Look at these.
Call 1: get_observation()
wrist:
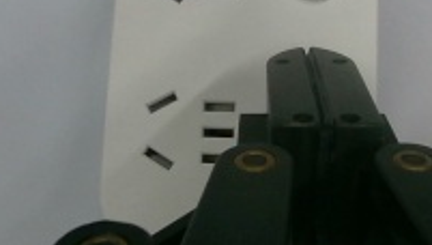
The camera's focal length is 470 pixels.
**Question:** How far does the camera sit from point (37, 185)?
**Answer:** 15.5 cm

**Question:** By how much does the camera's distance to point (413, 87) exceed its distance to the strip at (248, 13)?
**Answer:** 2.2 cm

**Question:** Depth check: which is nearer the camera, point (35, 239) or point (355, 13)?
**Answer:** Point (355, 13)

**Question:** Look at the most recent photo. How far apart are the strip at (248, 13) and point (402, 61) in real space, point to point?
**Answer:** 5.8 cm

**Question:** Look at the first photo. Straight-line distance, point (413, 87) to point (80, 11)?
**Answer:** 11.2 cm

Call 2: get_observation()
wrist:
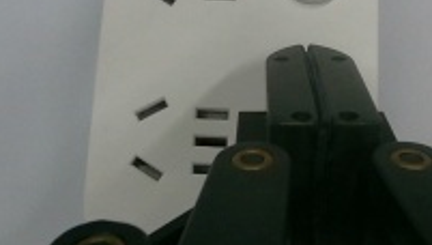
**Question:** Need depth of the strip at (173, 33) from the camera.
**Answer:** 11.8 cm

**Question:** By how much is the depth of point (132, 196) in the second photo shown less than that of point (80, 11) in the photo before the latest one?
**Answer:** 5.3 cm

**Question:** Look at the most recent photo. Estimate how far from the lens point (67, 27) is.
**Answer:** 15.3 cm

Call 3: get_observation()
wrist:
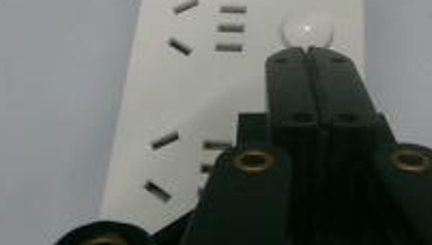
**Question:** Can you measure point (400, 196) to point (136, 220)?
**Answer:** 7.9 cm

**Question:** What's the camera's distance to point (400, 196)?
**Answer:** 6.6 cm

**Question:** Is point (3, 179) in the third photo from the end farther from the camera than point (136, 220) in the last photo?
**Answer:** Yes

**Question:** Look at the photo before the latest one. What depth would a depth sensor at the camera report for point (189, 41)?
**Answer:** 11.8 cm

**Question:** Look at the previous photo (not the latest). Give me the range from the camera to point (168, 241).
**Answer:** 7.1 cm

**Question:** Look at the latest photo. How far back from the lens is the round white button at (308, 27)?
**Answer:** 13.7 cm

